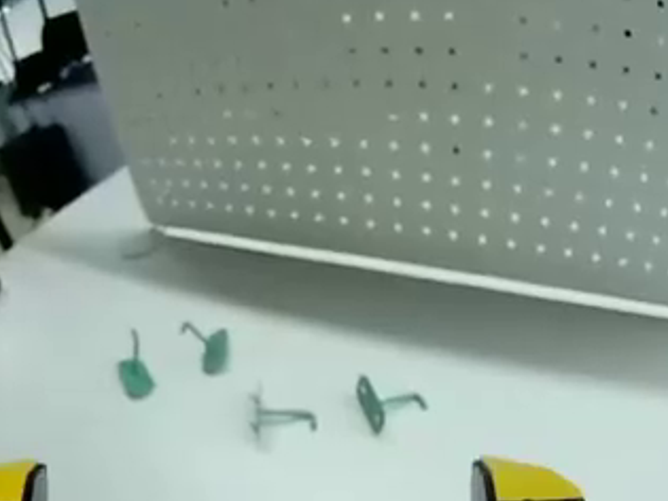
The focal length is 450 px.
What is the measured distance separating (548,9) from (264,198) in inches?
12.20

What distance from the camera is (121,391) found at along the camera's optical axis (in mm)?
329

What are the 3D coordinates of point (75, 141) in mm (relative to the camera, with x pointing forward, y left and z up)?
(2326, 1531, 676)

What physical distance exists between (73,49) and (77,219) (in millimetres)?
2545

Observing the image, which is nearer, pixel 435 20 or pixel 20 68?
pixel 435 20

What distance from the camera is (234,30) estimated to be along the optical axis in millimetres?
340

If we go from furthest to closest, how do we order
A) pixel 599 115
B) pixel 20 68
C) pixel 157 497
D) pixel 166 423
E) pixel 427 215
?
pixel 20 68 → pixel 427 215 → pixel 166 423 → pixel 599 115 → pixel 157 497

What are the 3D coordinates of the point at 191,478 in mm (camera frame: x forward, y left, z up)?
(263, 90, -154)

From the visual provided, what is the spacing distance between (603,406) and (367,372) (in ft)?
0.607

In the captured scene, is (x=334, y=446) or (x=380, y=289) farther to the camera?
(x=380, y=289)

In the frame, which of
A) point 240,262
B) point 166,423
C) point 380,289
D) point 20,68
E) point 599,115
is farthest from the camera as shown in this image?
point 20,68

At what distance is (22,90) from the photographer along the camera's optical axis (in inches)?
86.34

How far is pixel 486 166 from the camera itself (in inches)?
13.11

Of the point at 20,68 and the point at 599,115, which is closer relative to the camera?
the point at 599,115

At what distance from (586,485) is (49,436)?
15.67 inches

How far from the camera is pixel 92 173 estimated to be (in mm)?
2438

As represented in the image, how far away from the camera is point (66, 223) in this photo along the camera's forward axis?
603 millimetres

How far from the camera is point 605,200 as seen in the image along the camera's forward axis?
0.305m

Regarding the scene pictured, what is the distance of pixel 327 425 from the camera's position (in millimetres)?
295

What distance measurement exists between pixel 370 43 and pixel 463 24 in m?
0.072

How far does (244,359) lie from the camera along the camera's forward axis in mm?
354

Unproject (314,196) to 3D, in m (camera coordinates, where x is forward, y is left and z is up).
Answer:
(0.414, 0.017, 0.050)

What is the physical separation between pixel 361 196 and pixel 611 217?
21.7 centimetres
